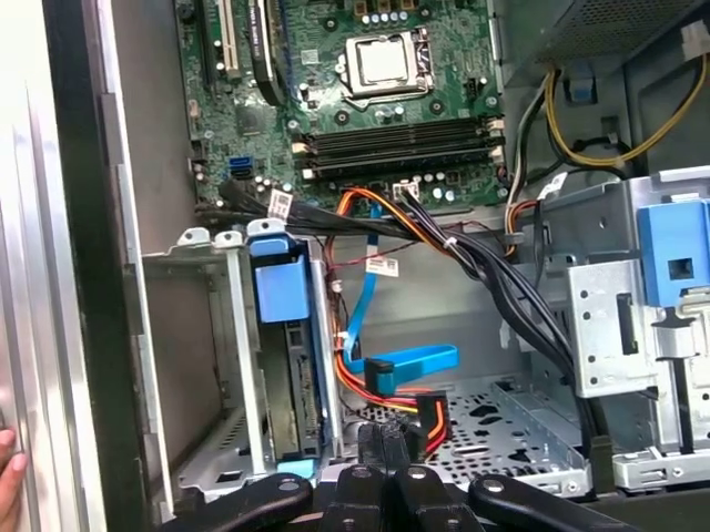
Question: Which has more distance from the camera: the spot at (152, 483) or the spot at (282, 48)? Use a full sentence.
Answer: Between the spot at (152, 483) and the spot at (282, 48), the one that lies farther from the camera is the spot at (282, 48).

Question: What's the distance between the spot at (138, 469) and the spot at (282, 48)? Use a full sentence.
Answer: The segment joining the spot at (138, 469) and the spot at (282, 48) has a length of 27.0cm.

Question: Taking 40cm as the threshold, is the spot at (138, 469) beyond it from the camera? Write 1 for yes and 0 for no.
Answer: 0

